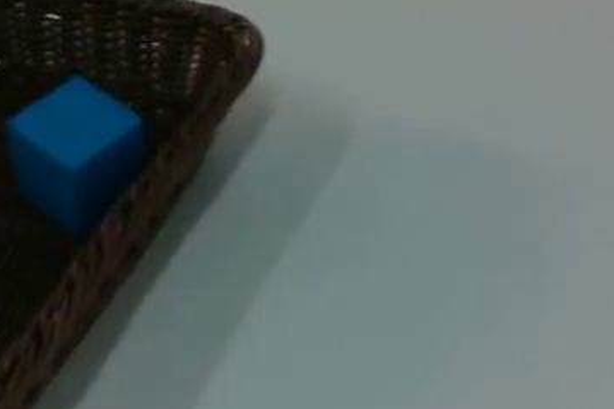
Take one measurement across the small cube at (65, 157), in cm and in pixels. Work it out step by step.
True size ~ 7.1 cm
Edge pixels: (29, 201), (113, 100)
Size in pixels = sqrt((113 - 29)**2 + (201 - 100)**2) = 131 px
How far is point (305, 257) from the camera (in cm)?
53.8
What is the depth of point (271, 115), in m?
0.62
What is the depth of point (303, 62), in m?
0.65
